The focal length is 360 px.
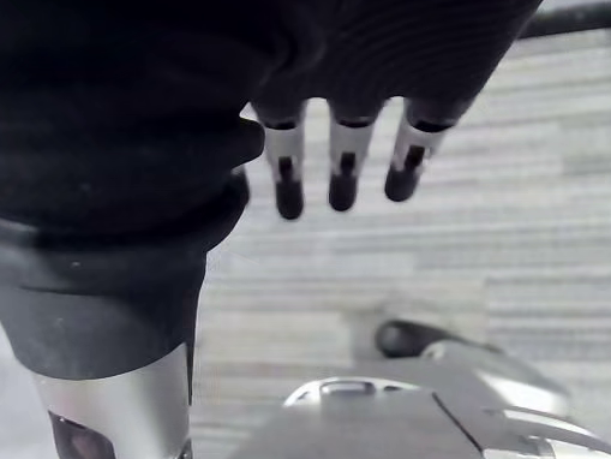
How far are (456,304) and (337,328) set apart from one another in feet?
0.61

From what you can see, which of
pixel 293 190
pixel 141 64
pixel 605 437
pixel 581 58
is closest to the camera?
pixel 141 64

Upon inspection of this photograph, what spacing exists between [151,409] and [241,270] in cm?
58.1

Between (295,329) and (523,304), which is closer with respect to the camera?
(523,304)

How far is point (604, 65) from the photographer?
0.54m

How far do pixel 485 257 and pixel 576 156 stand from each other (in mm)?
200

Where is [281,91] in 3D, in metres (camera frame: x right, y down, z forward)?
(-0.005, -0.029, 0.080)

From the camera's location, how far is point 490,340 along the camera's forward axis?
511 millimetres

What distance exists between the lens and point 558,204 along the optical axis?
0.52 m

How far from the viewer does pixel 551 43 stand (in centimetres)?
57.0

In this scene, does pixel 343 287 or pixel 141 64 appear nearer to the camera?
pixel 141 64

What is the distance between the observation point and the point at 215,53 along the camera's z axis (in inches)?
1.82

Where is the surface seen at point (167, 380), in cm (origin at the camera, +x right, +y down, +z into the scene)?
(-2.6, 2.9, 7.0)

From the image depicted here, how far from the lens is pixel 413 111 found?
10.6 centimetres

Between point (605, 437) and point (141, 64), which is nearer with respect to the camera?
point (141, 64)

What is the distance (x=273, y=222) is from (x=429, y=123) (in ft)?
1.78

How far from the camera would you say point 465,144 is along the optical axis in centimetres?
57.7

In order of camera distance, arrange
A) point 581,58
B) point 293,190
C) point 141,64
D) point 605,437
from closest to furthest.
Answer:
point 141,64 < point 293,190 < point 605,437 < point 581,58

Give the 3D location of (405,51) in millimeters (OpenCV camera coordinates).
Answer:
(20, -35, 73)

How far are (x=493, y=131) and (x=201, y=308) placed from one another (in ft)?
1.87

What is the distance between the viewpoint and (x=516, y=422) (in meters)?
0.15

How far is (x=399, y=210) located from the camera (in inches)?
23.04

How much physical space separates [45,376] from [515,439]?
0.16 m
